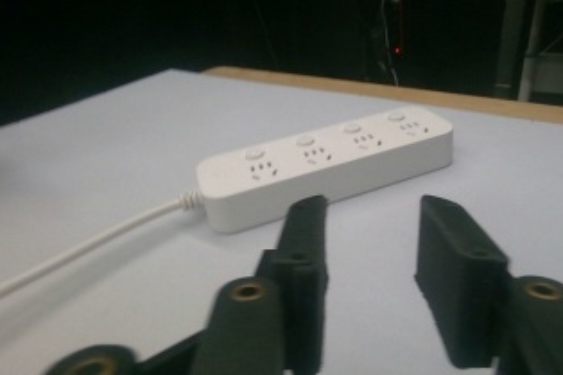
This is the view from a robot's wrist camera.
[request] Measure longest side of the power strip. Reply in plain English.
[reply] Lengthwise, the power strip comes in at around 19.4 centimeters.
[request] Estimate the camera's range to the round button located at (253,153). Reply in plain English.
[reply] The depth at the round button located at (253,153) is 30.6 centimeters.
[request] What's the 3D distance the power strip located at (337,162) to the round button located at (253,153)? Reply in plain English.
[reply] The segment joining the power strip located at (337,162) and the round button located at (253,153) has a length of 6.9 centimeters.
